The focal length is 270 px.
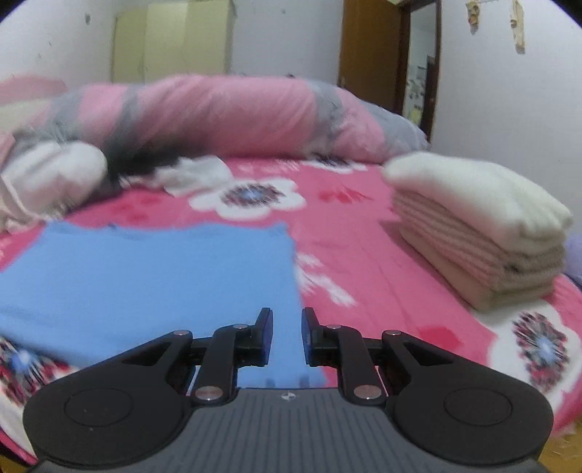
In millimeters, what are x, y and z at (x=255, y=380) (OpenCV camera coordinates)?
(-28, 103, 199)

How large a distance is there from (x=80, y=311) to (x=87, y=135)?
657mm

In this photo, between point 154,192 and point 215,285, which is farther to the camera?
point 154,192

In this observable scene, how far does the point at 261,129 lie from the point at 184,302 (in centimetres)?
64.5

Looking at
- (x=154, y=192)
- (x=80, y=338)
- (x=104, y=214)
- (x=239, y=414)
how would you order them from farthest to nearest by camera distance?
(x=154, y=192) → (x=104, y=214) → (x=80, y=338) → (x=239, y=414)

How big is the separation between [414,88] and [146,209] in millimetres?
3313

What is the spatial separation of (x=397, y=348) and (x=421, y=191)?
1.141ft

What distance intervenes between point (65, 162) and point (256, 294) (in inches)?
23.08

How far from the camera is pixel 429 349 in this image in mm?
76

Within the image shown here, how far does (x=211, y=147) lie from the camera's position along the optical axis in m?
0.78

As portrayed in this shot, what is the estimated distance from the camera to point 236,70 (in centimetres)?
210.9

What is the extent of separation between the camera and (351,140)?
89.1cm

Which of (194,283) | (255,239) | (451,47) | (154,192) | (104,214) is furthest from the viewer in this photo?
(451,47)

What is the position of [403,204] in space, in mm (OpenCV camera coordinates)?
(190, -80, 428)

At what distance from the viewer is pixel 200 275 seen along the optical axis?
0.32 m

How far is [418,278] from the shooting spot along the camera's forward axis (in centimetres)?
35.4

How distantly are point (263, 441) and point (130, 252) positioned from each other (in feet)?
1.30

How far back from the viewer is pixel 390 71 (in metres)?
2.11

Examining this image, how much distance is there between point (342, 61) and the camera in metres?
1.88

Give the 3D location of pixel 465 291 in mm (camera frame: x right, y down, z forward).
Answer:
(235, 54, 309)

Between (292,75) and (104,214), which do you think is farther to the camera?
(292,75)

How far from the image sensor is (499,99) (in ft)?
3.33
